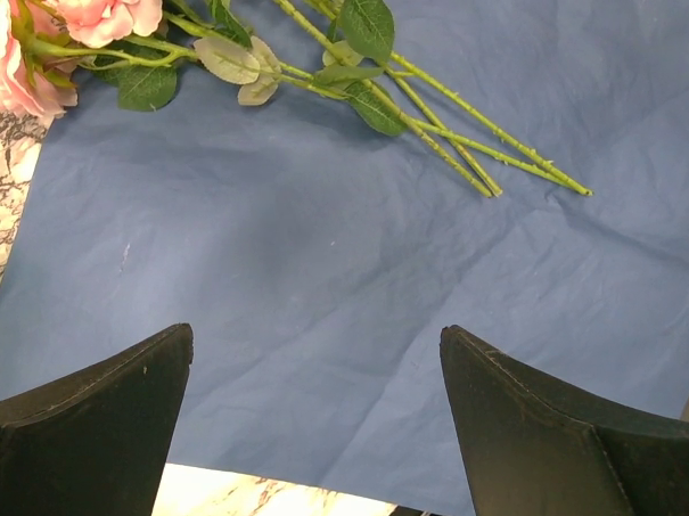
> Please estimate the fingertips' distance from the blue sheet at (316,245). Tell me briefly.
About 18.0 centimeters straight-line.
> If you want to line up with the leaf at (364,19), is it a left or a right move? Tell me briefly.
Confirmed: right.
> Question for the scene: gripper goes 8 centimeters ahead in its facing direction — is the leaf at (364,19) still beyond it? Return a boolean.
true
> How far should I advance the hand so its fingertips are level with the pink rose at (96,22)? Tell me briefly.
17.9 centimeters or so.
> By how much, and which way, is the pink rose at (96,22) off to the side of the gripper? Tell me briefly.
Looks like 12.2 centimeters left.
